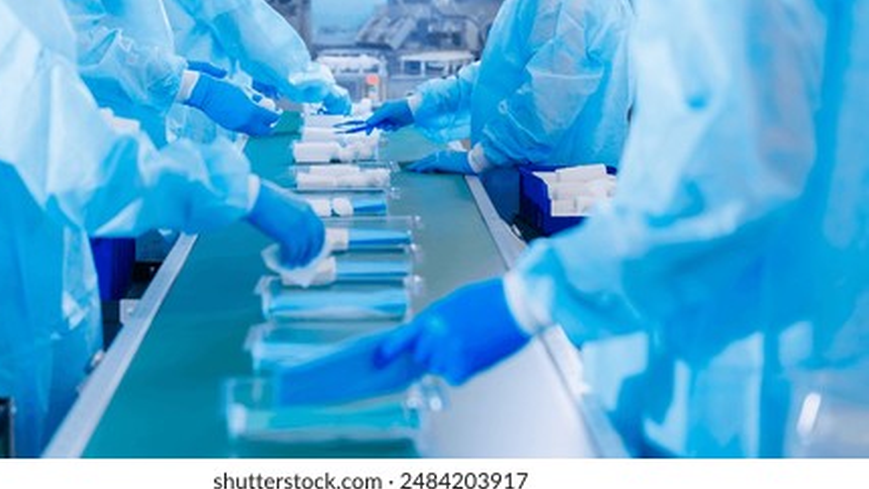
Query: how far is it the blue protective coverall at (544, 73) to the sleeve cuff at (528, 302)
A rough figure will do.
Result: ~5 feet
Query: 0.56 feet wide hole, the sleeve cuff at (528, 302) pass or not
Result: yes
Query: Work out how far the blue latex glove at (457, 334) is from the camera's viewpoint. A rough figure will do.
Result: About 6 feet.
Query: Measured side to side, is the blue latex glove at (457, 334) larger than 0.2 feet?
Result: yes
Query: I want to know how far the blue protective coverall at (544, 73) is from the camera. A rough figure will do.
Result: 11 feet from the camera.
